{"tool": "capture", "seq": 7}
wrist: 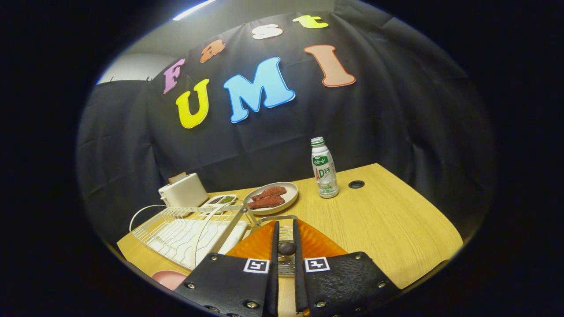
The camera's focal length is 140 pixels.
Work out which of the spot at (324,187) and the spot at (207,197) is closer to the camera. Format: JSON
{"value": "spot at (324,187)"}
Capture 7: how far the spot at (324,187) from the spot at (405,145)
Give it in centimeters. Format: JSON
{"value_cm": 53.1}
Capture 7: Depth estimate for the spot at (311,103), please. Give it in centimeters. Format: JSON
{"value_cm": 55.0}
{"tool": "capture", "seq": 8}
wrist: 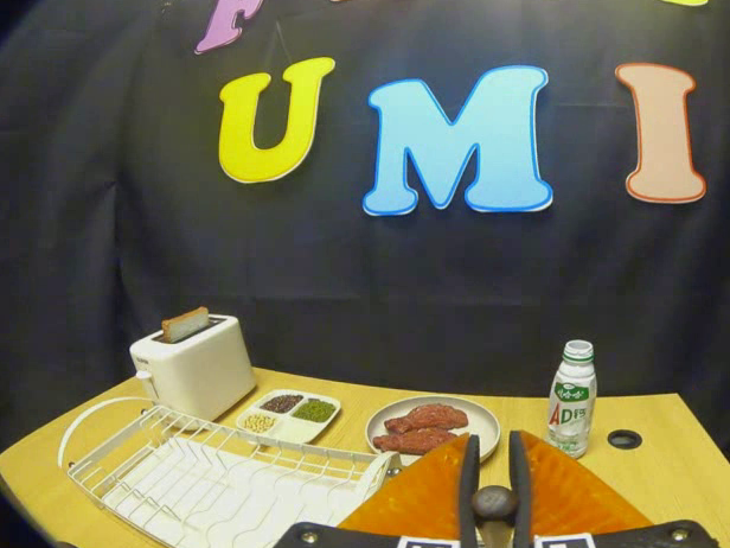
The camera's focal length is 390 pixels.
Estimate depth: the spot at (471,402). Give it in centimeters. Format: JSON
{"value_cm": 58.3}
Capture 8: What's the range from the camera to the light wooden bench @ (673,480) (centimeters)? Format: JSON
{"value_cm": 30.5}
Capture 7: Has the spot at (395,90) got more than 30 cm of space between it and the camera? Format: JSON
{"value": true}
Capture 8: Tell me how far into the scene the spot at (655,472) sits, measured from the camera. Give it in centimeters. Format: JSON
{"value_cm": 33.5}
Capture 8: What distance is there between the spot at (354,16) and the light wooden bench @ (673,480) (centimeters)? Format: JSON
{"value_cm": 113.4}
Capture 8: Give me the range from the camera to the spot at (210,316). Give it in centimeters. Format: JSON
{"value_cm": 76.5}
